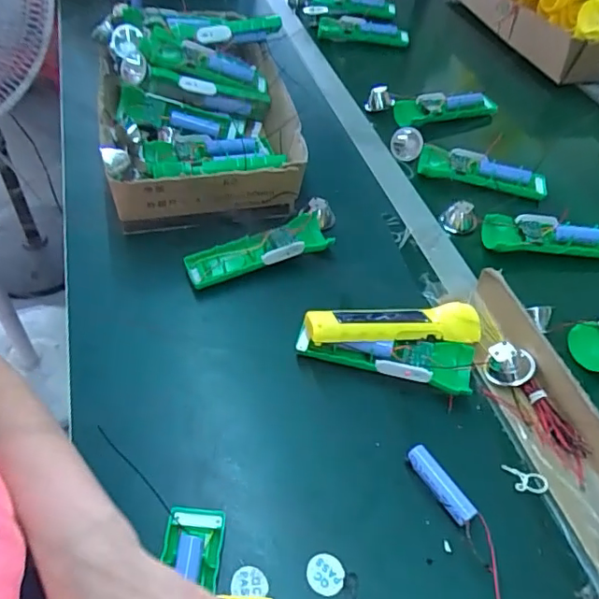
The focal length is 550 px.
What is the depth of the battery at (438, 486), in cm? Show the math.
Edge pixels: (411, 448), (470, 520)
Physical size ≈ 7.6 cm
Size in pixels = sqrt((470 - 411)^2 + (520 - 448)^2) = 93 px
Distance from the camera = focal length * physical size / size in pixels = 550 * 7.6 / 93 = 44.9 cm
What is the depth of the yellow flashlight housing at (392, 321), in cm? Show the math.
Edge pixels: (304, 323), (480, 323)
Physical size ≈ 17.0 cm
Size in pixels = 480 - 304 = 176 px
Distance from the camera = focal length * physical size / size in pixels = 550 * 17.0 / 176 = 53.1 cm
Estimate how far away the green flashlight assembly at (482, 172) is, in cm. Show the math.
Edge pixels: (418, 158), (547, 185)
Physical size ≈ 17.4 cm
Size in pixels = sqrt((547 - 418)^2 + (185 - 158)^2) = 132 px
Distance from the camera = focal length * physical size / size in pixels = 550 * 17.4 / 132 = 72.5 cm
